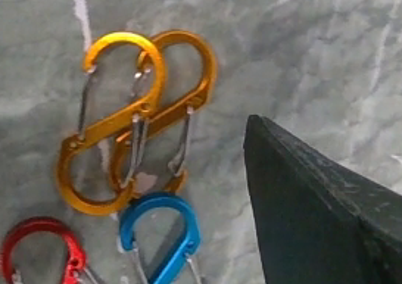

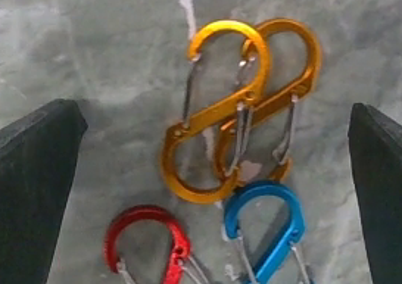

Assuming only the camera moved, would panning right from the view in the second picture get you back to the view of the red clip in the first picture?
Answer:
Yes
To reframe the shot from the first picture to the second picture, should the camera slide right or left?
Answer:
Left
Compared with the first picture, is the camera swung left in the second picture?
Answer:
Yes
